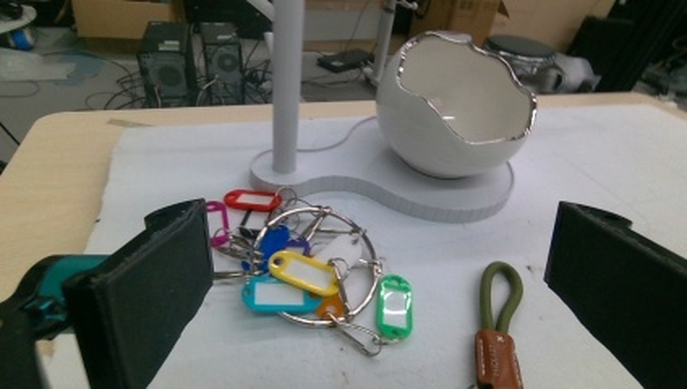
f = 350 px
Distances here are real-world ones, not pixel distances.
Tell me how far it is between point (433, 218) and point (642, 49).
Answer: approx. 1.359 metres
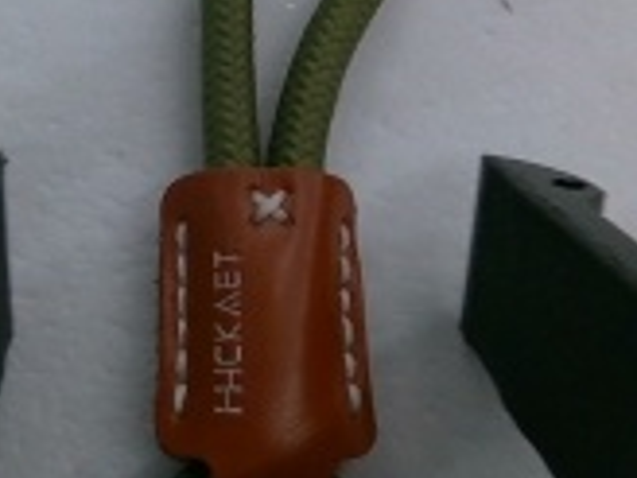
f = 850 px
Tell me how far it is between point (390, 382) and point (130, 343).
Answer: approx. 0.033 metres
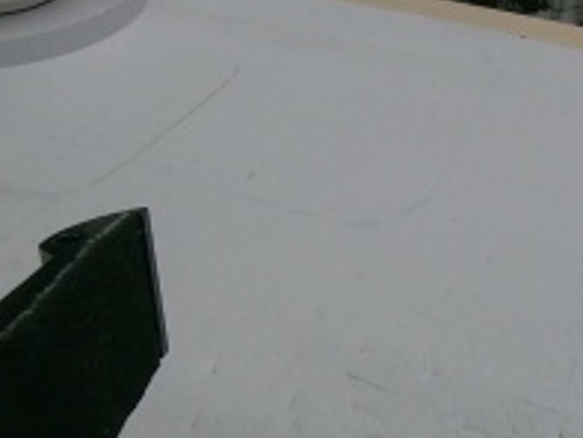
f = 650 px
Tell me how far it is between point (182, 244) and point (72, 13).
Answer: approx. 0.202 metres
